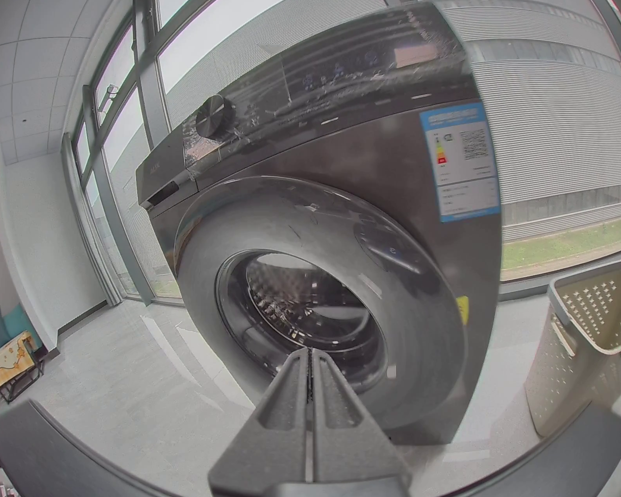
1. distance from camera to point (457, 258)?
about 0.190 m
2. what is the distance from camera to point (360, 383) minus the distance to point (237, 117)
about 0.105 m
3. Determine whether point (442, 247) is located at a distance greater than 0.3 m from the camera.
no
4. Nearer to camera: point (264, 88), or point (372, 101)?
point (372, 101)
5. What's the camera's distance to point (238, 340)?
about 0.409 m
